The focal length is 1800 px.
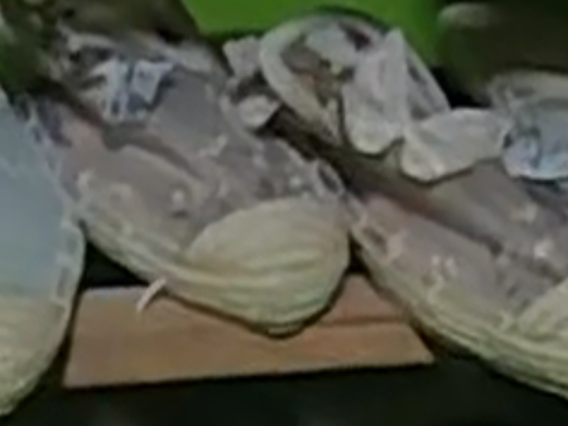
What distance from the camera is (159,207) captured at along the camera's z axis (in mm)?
625

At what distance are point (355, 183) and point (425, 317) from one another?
58 mm

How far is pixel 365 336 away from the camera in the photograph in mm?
629

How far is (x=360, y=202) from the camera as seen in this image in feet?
2.113

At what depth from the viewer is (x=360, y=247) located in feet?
2.109

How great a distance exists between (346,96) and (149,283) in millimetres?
94

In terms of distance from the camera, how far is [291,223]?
606 mm

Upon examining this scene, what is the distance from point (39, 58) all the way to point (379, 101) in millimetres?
144

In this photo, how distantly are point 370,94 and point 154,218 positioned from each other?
0.283 ft

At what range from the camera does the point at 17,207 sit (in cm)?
60.4

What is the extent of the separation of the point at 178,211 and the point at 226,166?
0.085ft

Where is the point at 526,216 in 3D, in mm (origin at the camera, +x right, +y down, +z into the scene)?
(78, 1, 592)

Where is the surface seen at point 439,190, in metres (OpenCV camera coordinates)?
(0.052, -0.008, 0.608)

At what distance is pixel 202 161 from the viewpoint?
61.5 cm

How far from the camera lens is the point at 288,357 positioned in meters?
0.626

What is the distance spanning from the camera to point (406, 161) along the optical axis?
610mm

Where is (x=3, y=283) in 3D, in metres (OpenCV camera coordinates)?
(-0.089, 0.022, 0.565)

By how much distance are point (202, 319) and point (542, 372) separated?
0.115 metres
